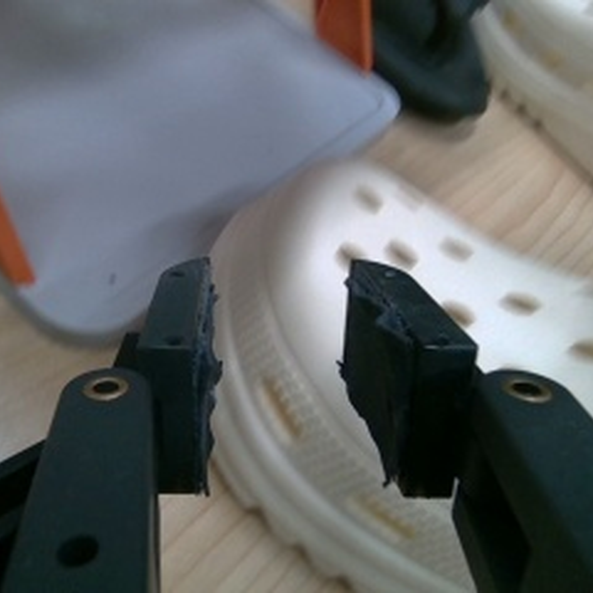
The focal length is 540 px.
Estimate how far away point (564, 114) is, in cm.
35.0
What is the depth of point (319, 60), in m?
0.302
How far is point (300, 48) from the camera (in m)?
0.302
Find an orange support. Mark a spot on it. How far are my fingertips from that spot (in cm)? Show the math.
Where the fingertips would meet: at (275, 306), depth ≈ 11.2 cm
Orange support: at (334, 25), depth ≈ 30.1 cm
Forward = object depth − fingertip depth = 30.1 − 11.2 = 18.9 cm
Right of the fingertips ≈ 5.0 cm
Down from the fingertips ≈ -15.5 cm
Straight-line distance = √(forward² + right² + down²) = √(18.9² + 5.0² + (-15.5)²) = 24.9 cm
